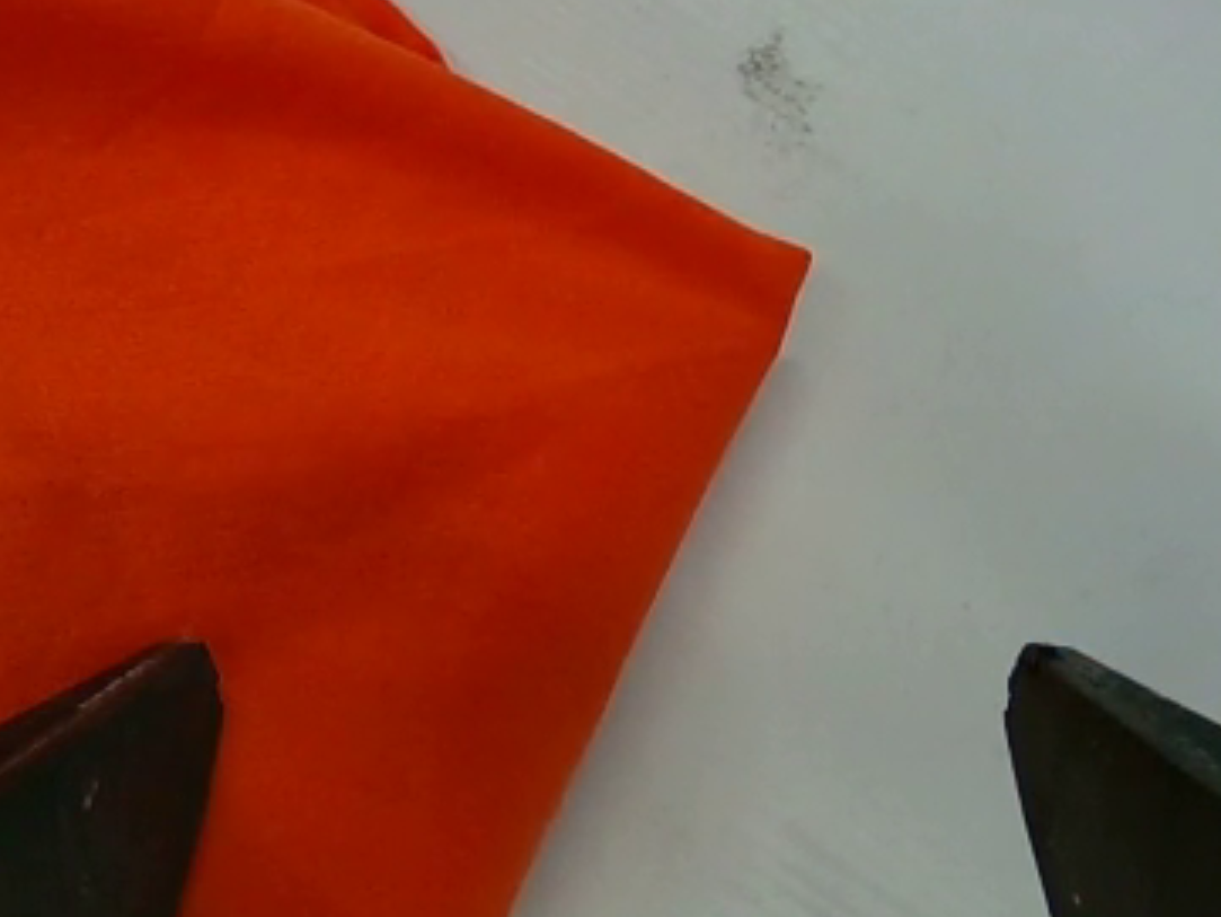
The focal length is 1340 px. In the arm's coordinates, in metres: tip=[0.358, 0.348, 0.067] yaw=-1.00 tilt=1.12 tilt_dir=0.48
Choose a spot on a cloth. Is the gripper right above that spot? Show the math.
Cloth: at (49, 289)
Going straight down, the gripper lands at: (567, 700)
Gap right in the image ~ -0.065 m
Gap up in the image ~ 0.044 m
Image right, in the arm's axes = (cos(yaw), sin(yaw)) = (cos(-1.00), sin(-1.00)) = (0.540, -0.841)
Image up, in the arm's axes = (-sin(yaw), cos(yaw)) = (0.841, 0.540)
Move = gap right * image right + gap up * image up = -0.065 * (0.540, -0.841) + 0.044 * (0.841, 0.540) = (0.002, 0.078) m
New position = tip + move = (0.358, 0.348) + (0.002, 0.078) = (0.360, 0.426) m
Length of the move = sqrt(0.002**2 + 0.078**2) = 0.078 m
Lined up (within 0.02 m)? 0.078 >= 0.02, so no
